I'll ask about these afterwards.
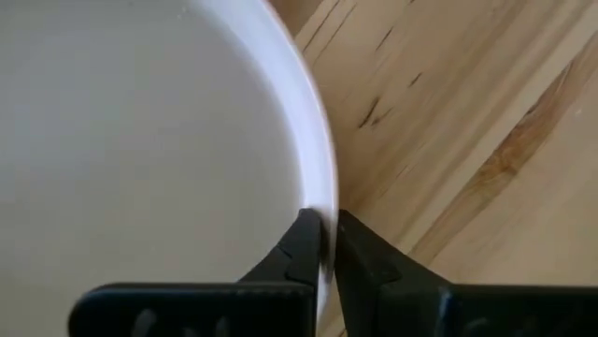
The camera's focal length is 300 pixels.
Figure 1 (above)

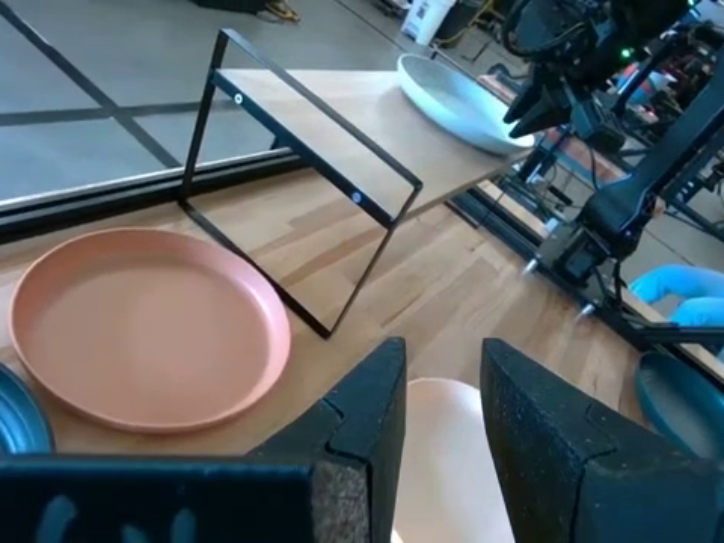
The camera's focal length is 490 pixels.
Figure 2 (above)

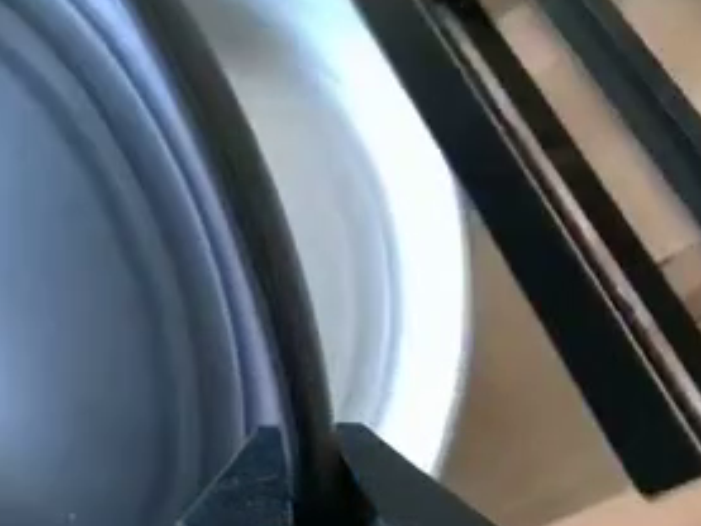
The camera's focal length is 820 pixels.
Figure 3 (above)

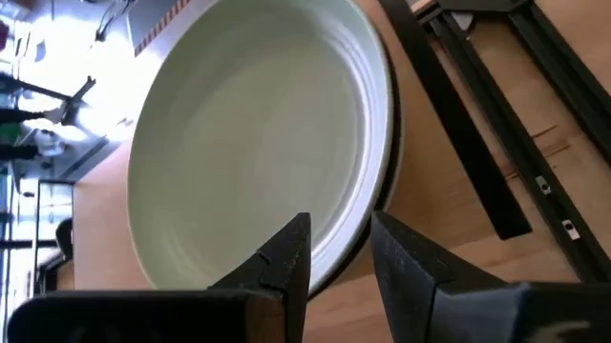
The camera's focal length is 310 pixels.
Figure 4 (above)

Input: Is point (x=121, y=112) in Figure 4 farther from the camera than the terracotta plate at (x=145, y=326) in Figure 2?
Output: yes
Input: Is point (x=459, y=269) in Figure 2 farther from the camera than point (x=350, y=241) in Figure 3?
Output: yes
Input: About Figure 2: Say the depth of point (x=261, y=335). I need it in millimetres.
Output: 420mm
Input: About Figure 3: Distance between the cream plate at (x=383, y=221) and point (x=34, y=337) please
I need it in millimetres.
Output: 83mm
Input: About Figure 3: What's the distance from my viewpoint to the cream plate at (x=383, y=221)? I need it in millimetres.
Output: 193mm
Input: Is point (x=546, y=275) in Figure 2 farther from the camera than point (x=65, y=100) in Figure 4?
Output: no
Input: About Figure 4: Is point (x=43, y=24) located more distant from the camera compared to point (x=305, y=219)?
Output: yes
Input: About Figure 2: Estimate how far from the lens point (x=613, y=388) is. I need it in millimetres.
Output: 598mm
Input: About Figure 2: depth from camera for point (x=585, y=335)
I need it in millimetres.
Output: 667mm
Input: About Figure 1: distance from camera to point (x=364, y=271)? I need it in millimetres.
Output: 66mm
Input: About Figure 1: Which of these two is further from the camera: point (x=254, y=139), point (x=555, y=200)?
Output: point (x=555, y=200)
